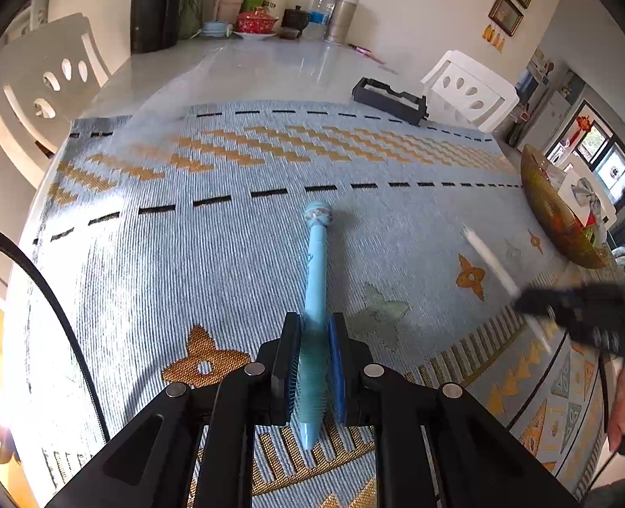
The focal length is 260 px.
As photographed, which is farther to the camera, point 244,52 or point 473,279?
point 244,52

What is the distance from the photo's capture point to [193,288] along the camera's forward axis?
12.5 centimetres

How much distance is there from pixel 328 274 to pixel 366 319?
0.03 meters

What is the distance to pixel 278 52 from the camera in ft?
1.37

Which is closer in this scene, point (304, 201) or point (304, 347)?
point (304, 347)

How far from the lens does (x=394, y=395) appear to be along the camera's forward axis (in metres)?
0.06

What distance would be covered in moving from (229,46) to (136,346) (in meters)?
0.60

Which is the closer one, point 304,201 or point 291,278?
point 291,278

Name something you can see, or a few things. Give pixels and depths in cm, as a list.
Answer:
- woven mat (158, 270): 12.4 cm
- blue pen (316, 279): 13.7 cm

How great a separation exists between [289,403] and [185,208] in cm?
13.4

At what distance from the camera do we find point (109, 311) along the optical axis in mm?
103

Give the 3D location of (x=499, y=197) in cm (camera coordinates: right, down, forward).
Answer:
(26.2, -8.0, 28.1)

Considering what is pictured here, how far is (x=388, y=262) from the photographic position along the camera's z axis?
0.17 meters

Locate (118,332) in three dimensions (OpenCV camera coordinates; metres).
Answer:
(-0.101, 0.040, 0.100)

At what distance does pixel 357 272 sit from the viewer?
0.16 meters

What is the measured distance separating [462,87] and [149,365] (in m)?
1.00

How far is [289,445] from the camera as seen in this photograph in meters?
0.09

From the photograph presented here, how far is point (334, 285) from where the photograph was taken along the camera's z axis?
5.79 inches
